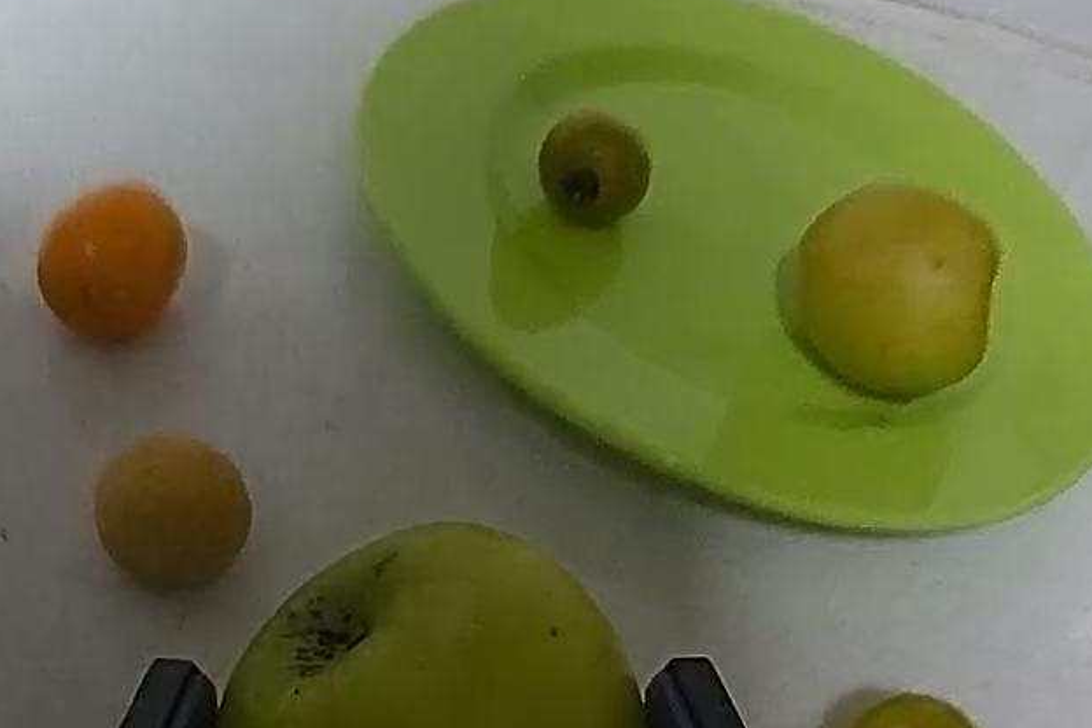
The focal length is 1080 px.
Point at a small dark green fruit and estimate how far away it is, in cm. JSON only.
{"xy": [594, 167], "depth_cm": 25.8}
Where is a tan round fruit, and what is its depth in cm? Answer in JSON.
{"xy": [168, 510], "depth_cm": 18.2}
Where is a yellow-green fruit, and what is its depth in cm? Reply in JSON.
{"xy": [896, 289], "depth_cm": 22.0}
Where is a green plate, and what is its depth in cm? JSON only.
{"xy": [660, 413], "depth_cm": 22.0}
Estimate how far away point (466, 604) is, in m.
0.110
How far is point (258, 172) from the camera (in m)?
0.279
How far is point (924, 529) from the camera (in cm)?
20.7
